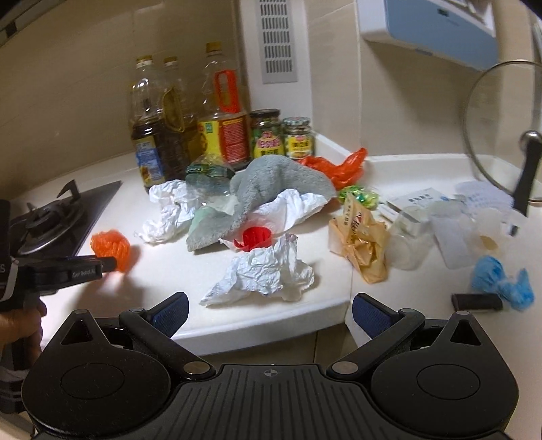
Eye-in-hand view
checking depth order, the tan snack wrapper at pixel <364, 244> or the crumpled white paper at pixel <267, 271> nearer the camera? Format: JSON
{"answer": "crumpled white paper"}
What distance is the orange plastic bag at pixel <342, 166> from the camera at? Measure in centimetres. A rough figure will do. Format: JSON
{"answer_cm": 37}
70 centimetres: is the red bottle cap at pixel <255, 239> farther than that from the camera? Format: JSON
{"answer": false}
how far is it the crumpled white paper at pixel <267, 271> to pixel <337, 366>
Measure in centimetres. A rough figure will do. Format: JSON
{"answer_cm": 15}
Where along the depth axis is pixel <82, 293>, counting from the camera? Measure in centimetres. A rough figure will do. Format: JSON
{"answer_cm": 26}
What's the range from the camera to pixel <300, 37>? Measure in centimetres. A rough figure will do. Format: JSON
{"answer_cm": 45}
